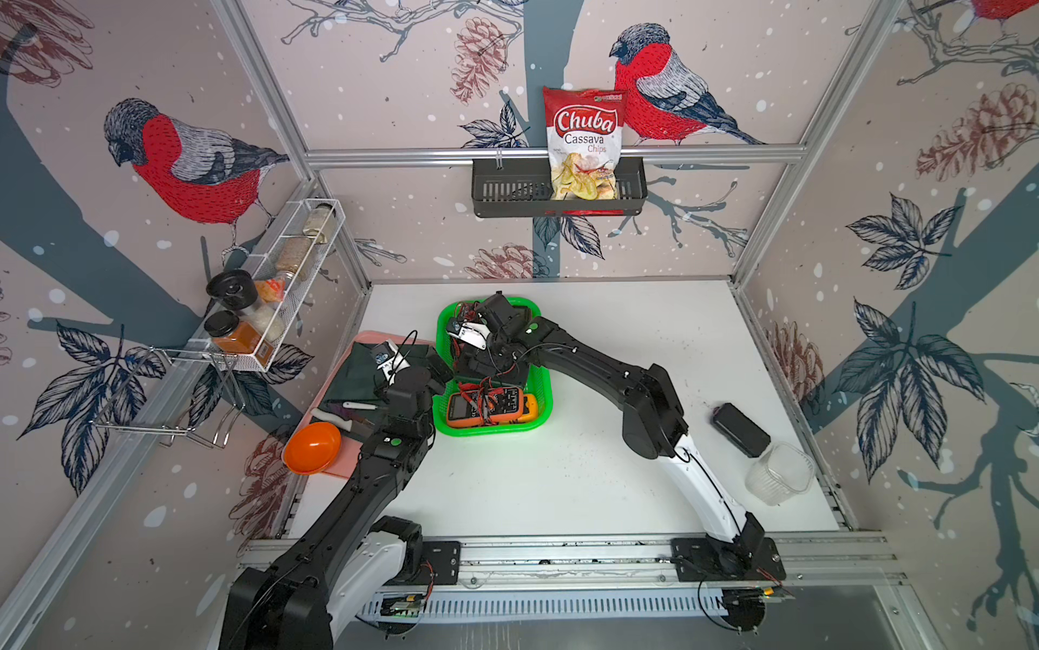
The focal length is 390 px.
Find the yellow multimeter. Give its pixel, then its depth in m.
(530, 414), 0.896 m
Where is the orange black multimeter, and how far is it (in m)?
(490, 405), 0.864 m
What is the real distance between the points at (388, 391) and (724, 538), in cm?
62.6
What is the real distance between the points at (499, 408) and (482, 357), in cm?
12.0
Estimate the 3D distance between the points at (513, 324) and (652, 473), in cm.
45.7
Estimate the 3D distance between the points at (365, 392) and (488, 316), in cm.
44.6
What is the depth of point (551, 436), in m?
0.92
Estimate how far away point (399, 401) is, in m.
0.60
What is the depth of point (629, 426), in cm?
59.6
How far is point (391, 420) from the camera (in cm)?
62.6
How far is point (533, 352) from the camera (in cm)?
69.3
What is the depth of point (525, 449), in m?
0.90
